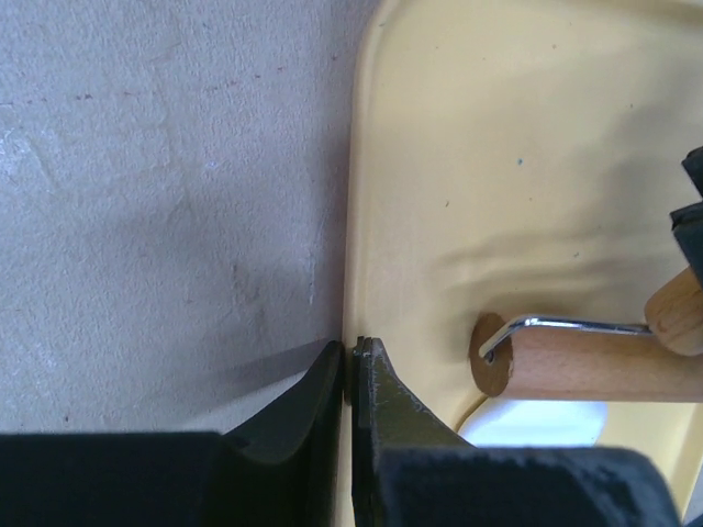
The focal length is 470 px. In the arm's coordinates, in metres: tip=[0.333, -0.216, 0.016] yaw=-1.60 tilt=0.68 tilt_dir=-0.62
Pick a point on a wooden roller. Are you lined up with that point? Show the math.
Wooden roller: pixel (554, 362)
Going straight down, the gripper lands at: (350, 338)
Gap right in the image ~ 0.058 m
Gap up in the image ~ -0.006 m
Image right, in the arm's axes = (cos(yaw), sin(yaw)) = (cos(-1.60), sin(-1.60)) = (-0.029, -1.000)
Image up, in the arm's axes = (-sin(yaw), cos(yaw)) = (1.000, -0.029)
Move = gap right * image right + gap up * image up = 0.058 * (-0.029, -1.000) + (-0.006) * (1.000, -0.029) = (-0.008, -0.058) m
Goal = tip + move = (0.333, -0.216) + (-0.008, -0.058) = (0.325, -0.274) m
Distance to move = sqrt((-0.008)**2 + (-0.058)**2) = 0.059 m
Lined up (within 0.02 m)? 0.059 >= 0.02, so no
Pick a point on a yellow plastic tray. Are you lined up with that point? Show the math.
Yellow plastic tray: pixel (537, 103)
Going straight down, the gripper lands at: (350, 338)
Gap right in the image ~ 0.064 m
Gap up in the image ~ 0.074 m
Image right, in the arm's axes = (cos(yaw), sin(yaw)) = (cos(-1.60), sin(-1.60)) = (-0.029, -1.000)
Image up, in the arm's axes = (-sin(yaw), cos(yaw)) = (1.000, -0.029)
Move = gap right * image right + gap up * image up = 0.064 * (-0.029, -1.000) + 0.074 * (1.000, -0.029) = (0.072, -0.066) m
Goal = tip + move = (0.333, -0.216) + (0.072, -0.066) = (0.405, -0.282) m
Distance to move = sqrt(0.072**2 + (-0.066)**2) = 0.098 m
Lined up (within 0.02 m)? 0.098 >= 0.02, so no
